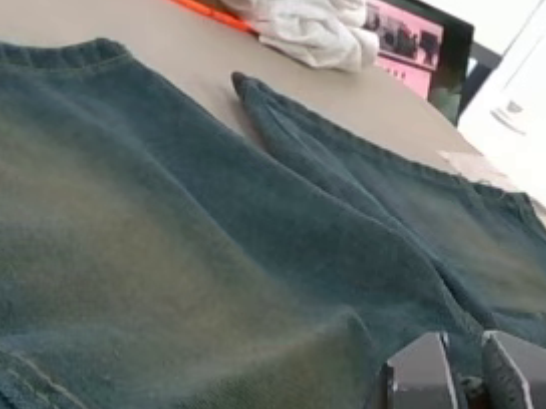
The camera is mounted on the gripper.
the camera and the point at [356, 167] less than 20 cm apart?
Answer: no
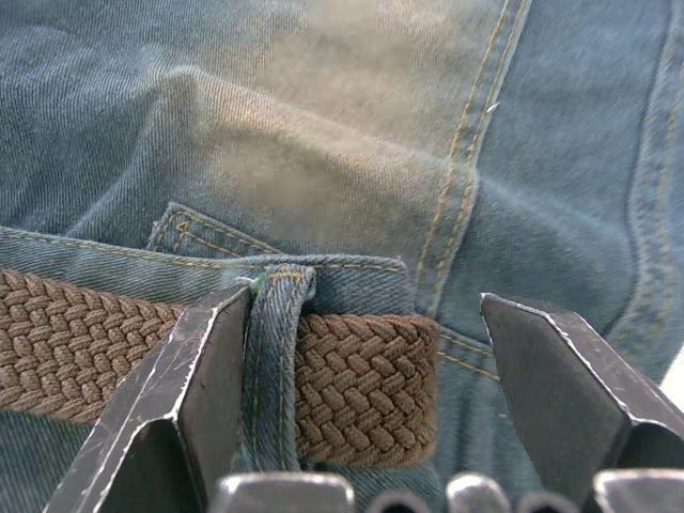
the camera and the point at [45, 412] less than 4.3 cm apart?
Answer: no
